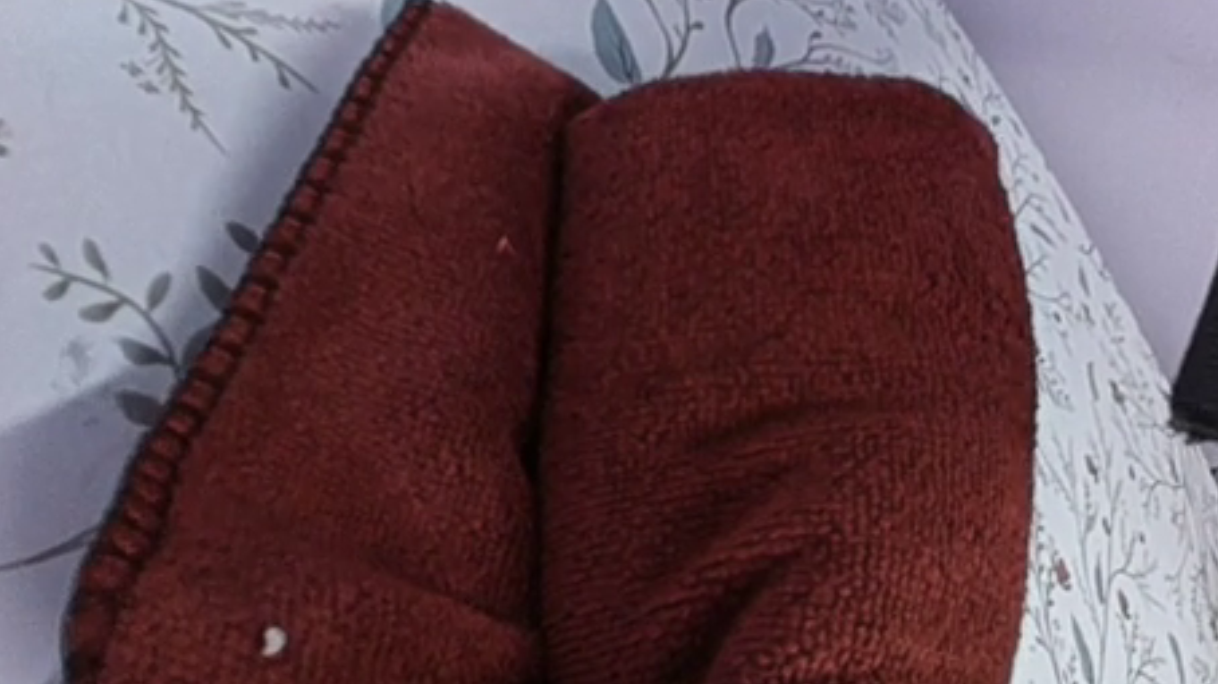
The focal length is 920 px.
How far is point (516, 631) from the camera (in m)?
0.09
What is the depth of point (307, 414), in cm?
8.8
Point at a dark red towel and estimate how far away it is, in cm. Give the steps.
Pixel: (790, 414)
Edges: (545, 555), (1026, 555)
Apparent size = 1026 − 545 = 481 px
Actual size ≈ 5.2 cm
Distance = focal length × actual size ÷ apparent size = 920 × 5.2 ÷ 481 = 9.9 cm
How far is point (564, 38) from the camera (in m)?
0.18
